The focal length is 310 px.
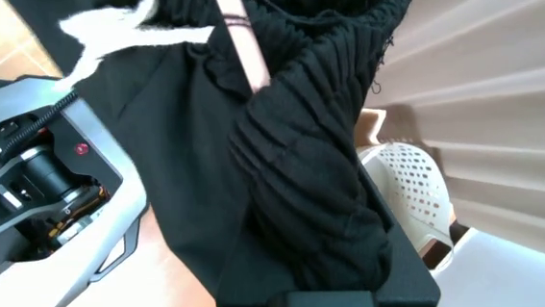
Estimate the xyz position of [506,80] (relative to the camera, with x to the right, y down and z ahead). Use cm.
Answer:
(55.6, -17.4, 70.9)

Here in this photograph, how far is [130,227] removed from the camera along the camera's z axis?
92.7cm

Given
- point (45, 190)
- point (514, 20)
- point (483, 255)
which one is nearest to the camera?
point (514, 20)

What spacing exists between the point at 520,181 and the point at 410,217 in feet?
1.34

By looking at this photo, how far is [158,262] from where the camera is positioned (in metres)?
1.19

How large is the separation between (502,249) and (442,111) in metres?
0.65

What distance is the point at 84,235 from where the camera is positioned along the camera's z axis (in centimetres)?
87.8

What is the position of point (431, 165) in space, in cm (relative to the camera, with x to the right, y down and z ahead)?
(59.2, 4.3, 113.2)

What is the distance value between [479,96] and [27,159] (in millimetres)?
1241

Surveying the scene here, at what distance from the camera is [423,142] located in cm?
116.4

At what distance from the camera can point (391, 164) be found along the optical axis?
50.36 inches

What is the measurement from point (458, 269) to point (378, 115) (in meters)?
0.72

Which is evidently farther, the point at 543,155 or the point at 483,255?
the point at 483,255

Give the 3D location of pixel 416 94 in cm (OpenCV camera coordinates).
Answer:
(48.9, -19.9, 102.9)

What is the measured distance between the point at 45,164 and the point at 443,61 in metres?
1.15

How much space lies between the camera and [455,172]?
1.10 metres

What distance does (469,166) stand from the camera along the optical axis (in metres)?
1.02

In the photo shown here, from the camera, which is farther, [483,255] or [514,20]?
[483,255]

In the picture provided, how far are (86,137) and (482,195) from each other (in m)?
1.31

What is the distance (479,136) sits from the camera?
904 mm

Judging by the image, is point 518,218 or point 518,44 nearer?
point 518,44

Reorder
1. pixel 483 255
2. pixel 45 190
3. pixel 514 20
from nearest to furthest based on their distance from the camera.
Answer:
pixel 514 20, pixel 45 190, pixel 483 255

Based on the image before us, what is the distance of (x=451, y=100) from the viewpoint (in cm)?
92.0
